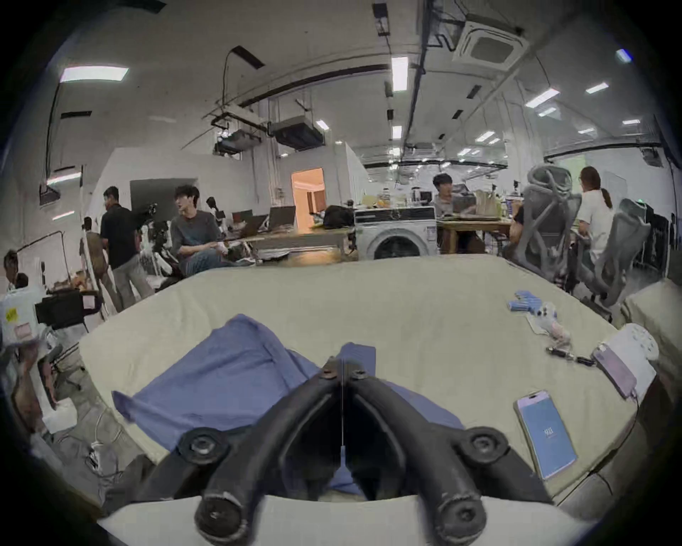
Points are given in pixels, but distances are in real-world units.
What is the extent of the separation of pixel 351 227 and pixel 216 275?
3.227 ft

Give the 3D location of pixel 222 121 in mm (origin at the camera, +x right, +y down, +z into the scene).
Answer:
(-3098, -3956, 3674)

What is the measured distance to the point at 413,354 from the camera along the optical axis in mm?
364

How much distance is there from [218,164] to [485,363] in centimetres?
656.2

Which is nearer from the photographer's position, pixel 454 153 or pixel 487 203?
pixel 487 203

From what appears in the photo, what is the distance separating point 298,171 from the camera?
6.088 m

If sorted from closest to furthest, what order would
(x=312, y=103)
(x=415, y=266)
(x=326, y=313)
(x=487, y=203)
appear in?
(x=326, y=313), (x=415, y=266), (x=487, y=203), (x=312, y=103)

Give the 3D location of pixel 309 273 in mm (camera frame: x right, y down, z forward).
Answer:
(-158, 3, 1018)

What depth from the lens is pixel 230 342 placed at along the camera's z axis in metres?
0.421

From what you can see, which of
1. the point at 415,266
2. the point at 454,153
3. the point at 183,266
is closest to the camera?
the point at 415,266

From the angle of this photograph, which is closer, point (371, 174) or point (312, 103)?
point (312, 103)

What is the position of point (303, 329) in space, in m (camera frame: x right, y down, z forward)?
(-0.097, 0.145, 0.504)

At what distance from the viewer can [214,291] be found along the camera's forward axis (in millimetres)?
851

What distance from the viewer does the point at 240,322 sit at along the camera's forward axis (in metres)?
0.516

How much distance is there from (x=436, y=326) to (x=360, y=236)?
1.082 metres

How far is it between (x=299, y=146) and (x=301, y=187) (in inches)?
54.86

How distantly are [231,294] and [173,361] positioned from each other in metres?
0.471

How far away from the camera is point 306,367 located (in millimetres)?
349

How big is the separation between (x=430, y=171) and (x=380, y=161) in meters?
2.179

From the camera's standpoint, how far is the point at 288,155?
5933 mm

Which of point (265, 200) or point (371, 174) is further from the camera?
point (371, 174)

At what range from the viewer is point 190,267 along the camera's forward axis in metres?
1.422

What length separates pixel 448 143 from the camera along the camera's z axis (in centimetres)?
671.9
